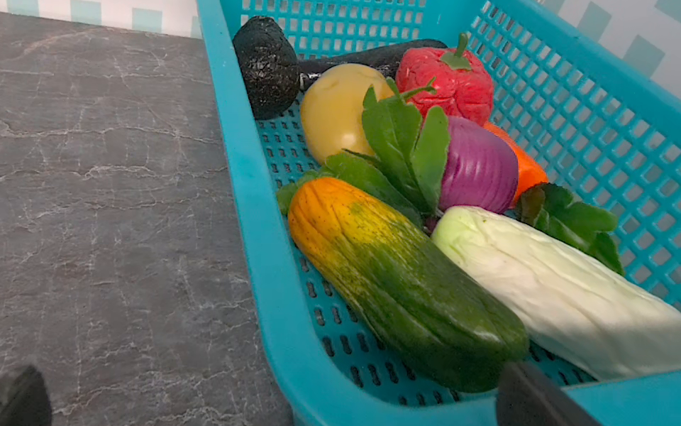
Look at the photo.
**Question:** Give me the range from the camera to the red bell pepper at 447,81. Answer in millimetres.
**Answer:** 323 mm, roughly.

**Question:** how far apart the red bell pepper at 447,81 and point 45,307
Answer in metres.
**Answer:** Somewhere around 0.266 m.

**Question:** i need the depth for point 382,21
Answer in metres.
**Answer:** Depth: 0.417 m.

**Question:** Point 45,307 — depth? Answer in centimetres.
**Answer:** That's 21.5 cm.

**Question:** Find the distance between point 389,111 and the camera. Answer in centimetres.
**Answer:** Around 26.0 cm.

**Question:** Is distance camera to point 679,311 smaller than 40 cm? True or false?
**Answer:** true

